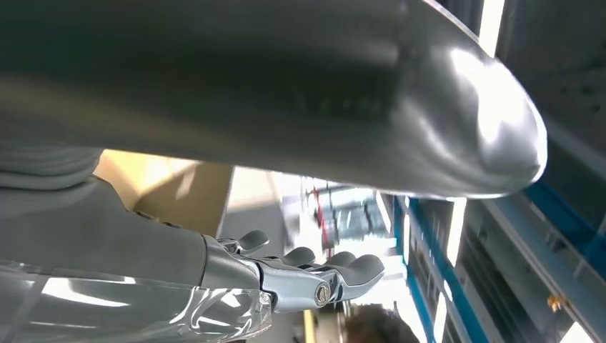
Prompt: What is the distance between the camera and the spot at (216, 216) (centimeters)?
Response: About 41.6 centimeters.

